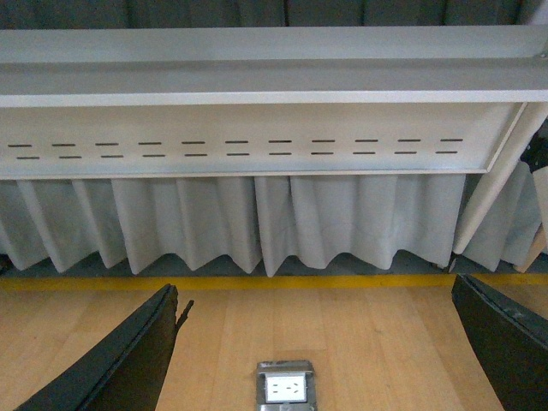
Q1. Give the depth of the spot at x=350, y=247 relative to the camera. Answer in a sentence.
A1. The depth is 90.0 centimetres.

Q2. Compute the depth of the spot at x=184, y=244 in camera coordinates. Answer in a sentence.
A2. It's roughly 92.5 centimetres from the lens.

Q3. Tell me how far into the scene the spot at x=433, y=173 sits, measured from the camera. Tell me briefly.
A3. 78.5 centimetres, roughly.

